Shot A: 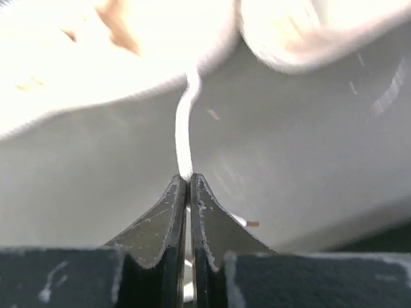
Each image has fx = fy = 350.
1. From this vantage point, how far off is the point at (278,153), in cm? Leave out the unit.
27.8
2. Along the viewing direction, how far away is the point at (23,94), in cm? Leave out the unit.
21.5
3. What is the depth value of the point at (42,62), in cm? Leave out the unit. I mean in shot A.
21.2
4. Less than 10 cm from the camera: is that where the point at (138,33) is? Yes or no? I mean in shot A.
No
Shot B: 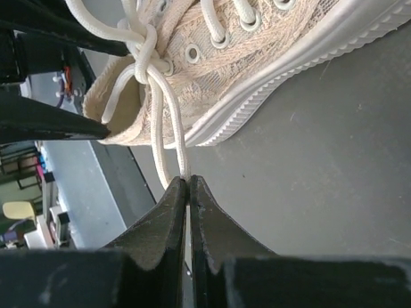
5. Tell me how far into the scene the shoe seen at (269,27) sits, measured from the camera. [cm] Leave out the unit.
13.0
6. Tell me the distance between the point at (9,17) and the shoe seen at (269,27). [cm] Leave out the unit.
10.5
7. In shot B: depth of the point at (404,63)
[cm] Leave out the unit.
14.3
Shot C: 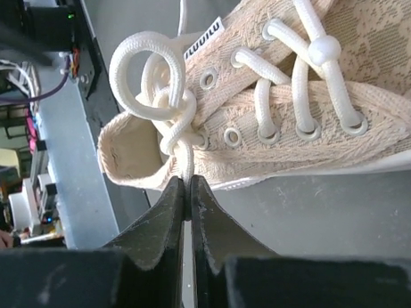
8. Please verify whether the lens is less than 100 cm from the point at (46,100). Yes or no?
Yes
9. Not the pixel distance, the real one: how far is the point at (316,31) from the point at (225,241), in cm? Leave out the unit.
7.0
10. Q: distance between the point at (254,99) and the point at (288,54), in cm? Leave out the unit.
2.0
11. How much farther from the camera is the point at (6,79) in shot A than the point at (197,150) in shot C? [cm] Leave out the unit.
5.1
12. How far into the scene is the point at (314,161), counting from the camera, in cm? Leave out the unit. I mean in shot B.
19.7
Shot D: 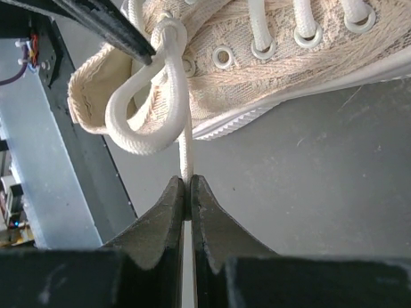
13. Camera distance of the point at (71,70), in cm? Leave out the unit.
42.1
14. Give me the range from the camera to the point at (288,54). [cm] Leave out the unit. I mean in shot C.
12.2
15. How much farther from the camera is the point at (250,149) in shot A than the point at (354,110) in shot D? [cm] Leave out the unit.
11.6
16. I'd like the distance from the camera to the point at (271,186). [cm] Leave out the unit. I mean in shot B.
23.2
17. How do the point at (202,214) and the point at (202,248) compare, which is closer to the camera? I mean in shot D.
point at (202,248)
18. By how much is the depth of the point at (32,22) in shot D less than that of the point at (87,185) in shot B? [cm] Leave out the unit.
16.4
